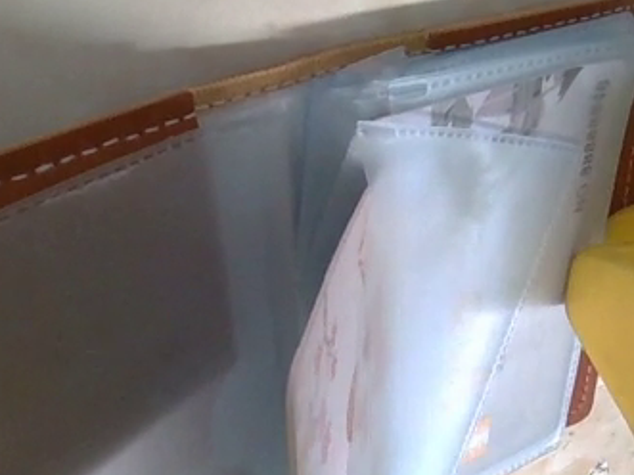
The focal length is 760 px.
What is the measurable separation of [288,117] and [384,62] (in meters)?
0.017

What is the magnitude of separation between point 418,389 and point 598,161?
2.10 inches

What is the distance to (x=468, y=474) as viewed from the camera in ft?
0.514

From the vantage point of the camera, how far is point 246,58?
0.108m

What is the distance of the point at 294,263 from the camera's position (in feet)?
0.403

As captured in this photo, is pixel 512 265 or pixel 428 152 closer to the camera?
pixel 428 152

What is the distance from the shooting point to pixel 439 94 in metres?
0.112

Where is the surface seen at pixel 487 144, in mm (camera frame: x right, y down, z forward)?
(27, -14, 121)

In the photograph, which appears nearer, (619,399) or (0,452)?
(0,452)

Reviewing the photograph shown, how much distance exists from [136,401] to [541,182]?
77 millimetres

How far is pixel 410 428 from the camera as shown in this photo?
0.136 m

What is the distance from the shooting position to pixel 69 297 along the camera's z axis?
0.103 meters

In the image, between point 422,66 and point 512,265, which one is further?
point 512,265

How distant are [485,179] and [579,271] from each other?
0.114 feet

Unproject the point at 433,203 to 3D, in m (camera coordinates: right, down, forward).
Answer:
(0.018, -0.005, 0.119)

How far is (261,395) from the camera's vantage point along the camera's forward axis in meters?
0.130

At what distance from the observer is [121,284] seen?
107 millimetres
